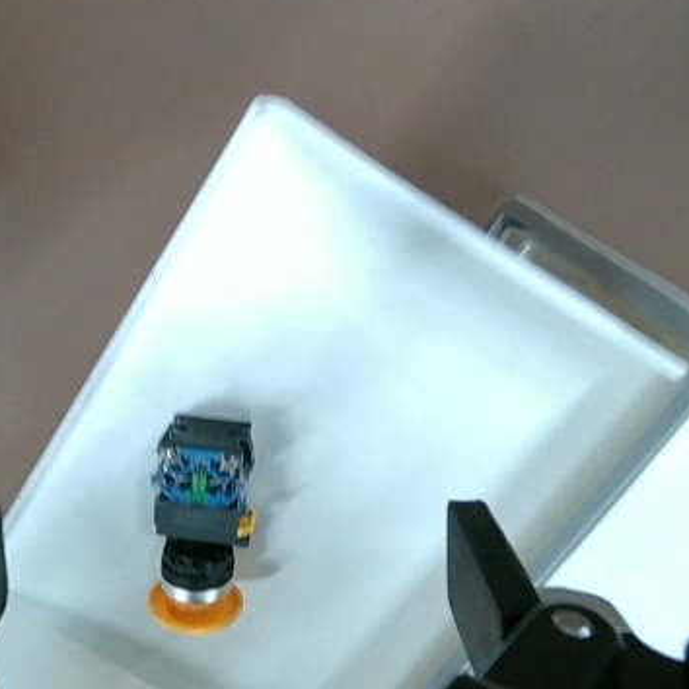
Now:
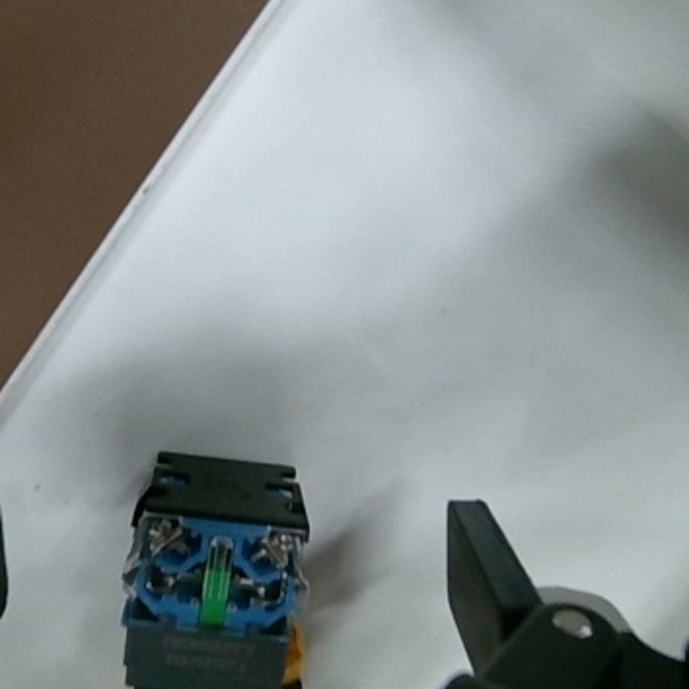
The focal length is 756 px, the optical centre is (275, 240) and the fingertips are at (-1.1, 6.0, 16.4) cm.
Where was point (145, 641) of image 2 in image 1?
[163, 512]
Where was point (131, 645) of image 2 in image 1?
[157, 514]
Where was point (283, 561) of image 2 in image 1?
[233, 472]
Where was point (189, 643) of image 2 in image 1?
[186, 513]
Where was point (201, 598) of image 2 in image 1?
[191, 490]
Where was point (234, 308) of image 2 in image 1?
[211, 334]
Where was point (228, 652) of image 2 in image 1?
[206, 518]
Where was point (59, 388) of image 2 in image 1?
[118, 380]
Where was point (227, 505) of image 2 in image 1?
[205, 442]
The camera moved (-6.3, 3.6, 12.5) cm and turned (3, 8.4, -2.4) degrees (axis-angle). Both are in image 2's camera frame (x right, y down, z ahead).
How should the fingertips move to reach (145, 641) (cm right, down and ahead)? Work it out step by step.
Match in image 1: (163, 512)
Lens distortion: small
Corrected for the turn = (163, 512) rotated by (-3, -8.4, 2.4) degrees = (30, 561)
Shift in x = 30 - 145 = -115 px
Pixels from centre = 30 - 275 = -245 px
Depth = (focal length × move right - pixels from centre × move ahead) / shift = (756 × (-6.3) - (-245) × 12.5) / (-115) = (-4762.8 - (-3062.5)) / (-115) = -1700.3 / (-115) = 14.8 cm
Right of the camera = (x - centre x) × depth / focal length = (145 - 275) × 14.8 / 756 = -2.5 cm
Down from the camera = (y - centre y) × depth / focal length = (641 - 240) × 14.8 / 756 = 7.9 cm
From the fingertips = (right, down, depth) - fingertips = (-2.5, 7.9, 14.8) - (-1.1, 6.0, 16.4) = (-1.4, 1.9, -1.6) cm
Is that point where the fingertips would close? maybe
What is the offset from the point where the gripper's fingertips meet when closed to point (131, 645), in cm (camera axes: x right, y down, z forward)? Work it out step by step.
Match in image 1: (157, 514)
Lens distortion: small
Corrected for the turn = (157, 514) rotated by (-3, -8.4, 2.4) degrees = (23, 563)
Shift in x = 23 - 131 = -108 px
Pixels from centre = 23 - 275 = -252 px
Depth = (focal length × move right - pixels from centre × move ahead) / shift = (756 × (-6.3) - (-252) × 12.5) / (-108) = (-4762.8 - (-3150)) / (-108) = -1612.8 / (-108) = 14.9 cm
Right of the camera = (x - centre x) × depth / focal length = (131 - 275) × 14.9 / 756 = -2.8 cm
Down from the camera = (y - centre y) × depth / focal length = (645 - 240) × 14.9 / 756 = 8.0 cm
From the fingertips = (right, down, depth) - fingertips = (-2.8, 8.0, 14.9) - (-1.1, 6.0, 16.4) = (-1.7, 2.0, -1.5) cm
Is that point where the fingertips would close? no
